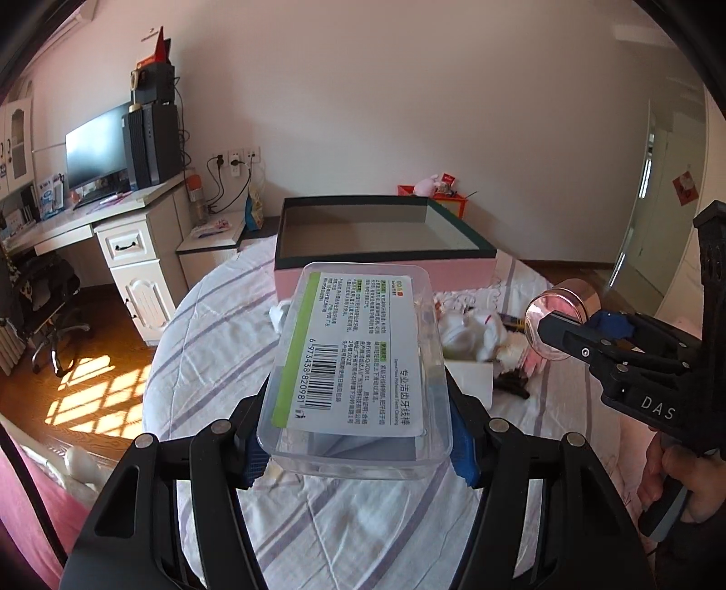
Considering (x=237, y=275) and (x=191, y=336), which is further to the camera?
(x=237, y=275)

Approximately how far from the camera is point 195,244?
1043 millimetres

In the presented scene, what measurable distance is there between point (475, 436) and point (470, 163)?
167.0 cm

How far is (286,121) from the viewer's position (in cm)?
111.7

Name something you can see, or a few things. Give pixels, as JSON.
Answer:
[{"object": "clear box", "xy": [356, 363]}]

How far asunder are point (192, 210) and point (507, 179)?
1.805 m

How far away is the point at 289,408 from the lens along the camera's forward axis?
7.4 centimetres

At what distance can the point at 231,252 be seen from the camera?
107.0cm

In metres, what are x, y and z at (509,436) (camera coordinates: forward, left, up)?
(0.065, -0.044, -0.040)

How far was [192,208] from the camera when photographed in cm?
113.7

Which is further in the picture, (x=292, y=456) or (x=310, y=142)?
(x=310, y=142)

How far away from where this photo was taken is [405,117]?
119.2cm

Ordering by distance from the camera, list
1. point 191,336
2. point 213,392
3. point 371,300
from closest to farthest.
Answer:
1. point 371,300
2. point 213,392
3. point 191,336

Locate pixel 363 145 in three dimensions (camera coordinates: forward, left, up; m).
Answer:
(1.256, -0.031, 0.769)

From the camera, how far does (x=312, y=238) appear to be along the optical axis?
432 mm

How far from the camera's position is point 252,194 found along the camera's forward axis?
114.8 centimetres

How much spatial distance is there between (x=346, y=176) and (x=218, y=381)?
1324mm

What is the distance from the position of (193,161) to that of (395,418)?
152.6 centimetres
